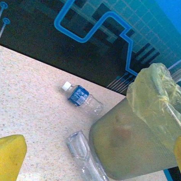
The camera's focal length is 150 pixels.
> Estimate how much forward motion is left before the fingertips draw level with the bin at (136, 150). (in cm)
approx. 19.4cm
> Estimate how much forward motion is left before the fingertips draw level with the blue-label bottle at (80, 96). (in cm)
approx. 36.9cm
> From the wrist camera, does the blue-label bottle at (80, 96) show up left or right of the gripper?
left
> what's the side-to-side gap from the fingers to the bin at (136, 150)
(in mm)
right by 91mm
